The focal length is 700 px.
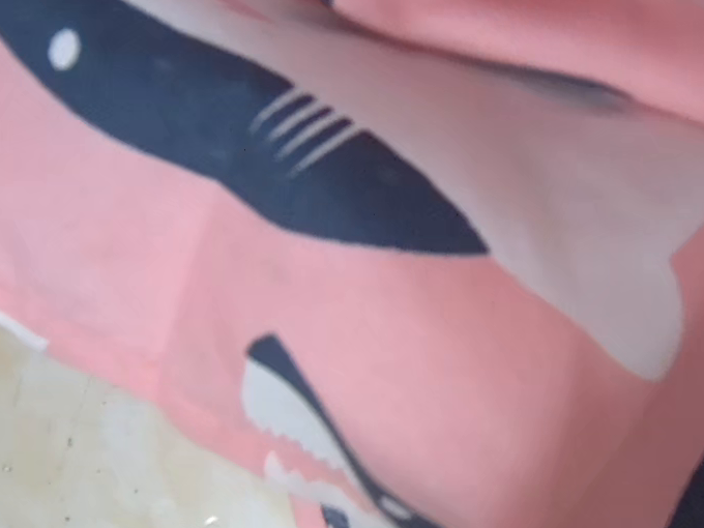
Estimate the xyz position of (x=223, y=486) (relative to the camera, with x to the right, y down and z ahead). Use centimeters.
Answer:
(-3.1, 5.4, 18.9)

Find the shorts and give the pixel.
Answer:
[344,108]

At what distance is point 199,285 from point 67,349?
3.1 cm

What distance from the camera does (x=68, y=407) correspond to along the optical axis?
8.15 inches

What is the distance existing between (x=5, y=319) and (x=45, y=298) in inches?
0.48

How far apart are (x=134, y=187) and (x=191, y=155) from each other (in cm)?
1.1

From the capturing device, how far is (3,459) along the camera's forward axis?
0.213m

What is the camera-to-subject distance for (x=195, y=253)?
0.334ft

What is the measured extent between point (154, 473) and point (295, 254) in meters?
0.125

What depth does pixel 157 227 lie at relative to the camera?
0.104m

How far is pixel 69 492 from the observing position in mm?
205

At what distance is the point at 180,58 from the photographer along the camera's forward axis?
0.330ft

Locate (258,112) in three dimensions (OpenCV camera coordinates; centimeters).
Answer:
(-1.1, -1.9, 9.6)

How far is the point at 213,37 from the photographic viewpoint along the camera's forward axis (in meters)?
0.101

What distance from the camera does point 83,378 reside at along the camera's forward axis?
20.6cm
